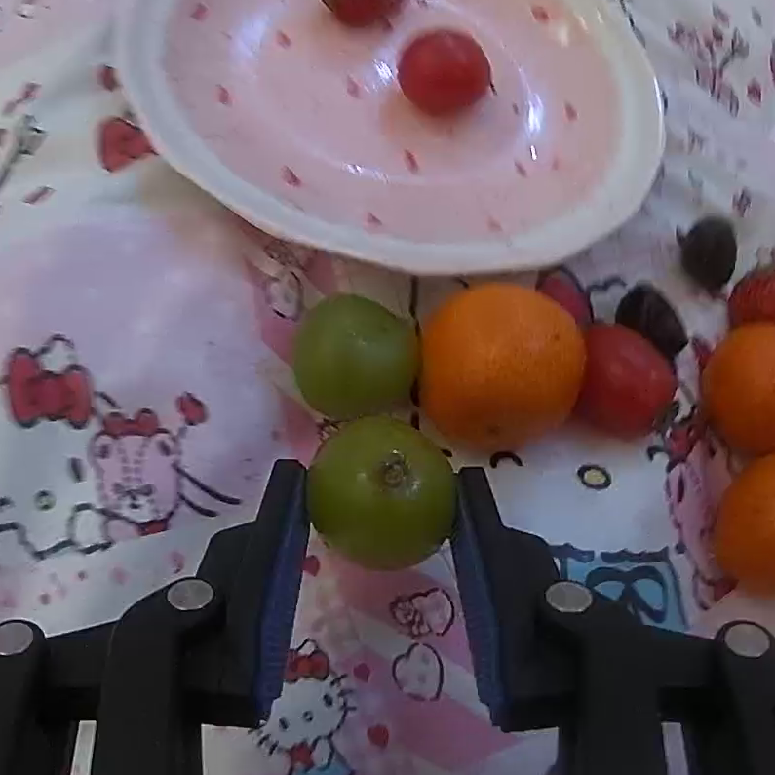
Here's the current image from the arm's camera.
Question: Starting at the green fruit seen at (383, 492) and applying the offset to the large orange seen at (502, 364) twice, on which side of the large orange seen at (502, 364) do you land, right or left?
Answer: Right

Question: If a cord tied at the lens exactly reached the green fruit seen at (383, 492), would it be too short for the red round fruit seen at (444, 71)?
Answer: Yes

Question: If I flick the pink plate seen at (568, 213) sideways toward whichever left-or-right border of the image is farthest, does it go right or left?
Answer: Left

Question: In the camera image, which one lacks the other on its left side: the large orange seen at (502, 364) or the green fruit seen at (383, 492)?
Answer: The green fruit

